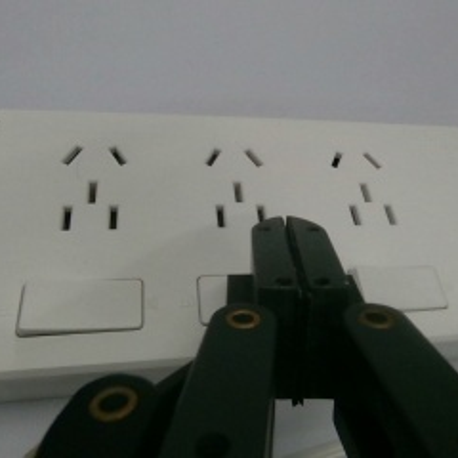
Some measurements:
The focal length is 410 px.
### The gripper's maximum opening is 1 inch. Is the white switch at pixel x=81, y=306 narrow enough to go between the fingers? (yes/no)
yes

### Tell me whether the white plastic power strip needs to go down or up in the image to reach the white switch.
down

